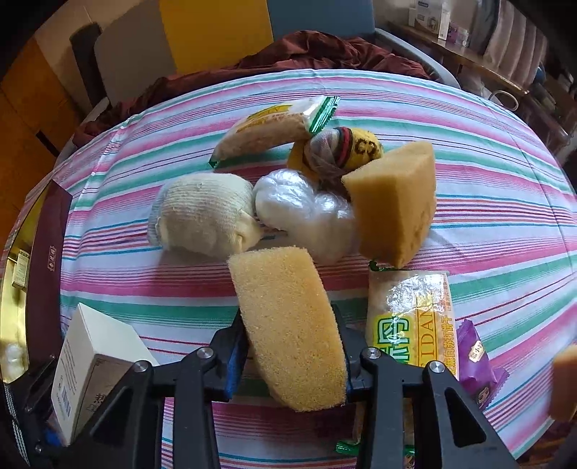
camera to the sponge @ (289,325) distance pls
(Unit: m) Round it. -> That's 0.08 m.
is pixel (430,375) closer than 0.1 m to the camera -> Yes
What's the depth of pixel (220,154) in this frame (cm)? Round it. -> Estimated at 17 cm.
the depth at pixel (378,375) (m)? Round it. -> Looks like 0.06 m.
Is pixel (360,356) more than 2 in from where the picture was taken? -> Yes
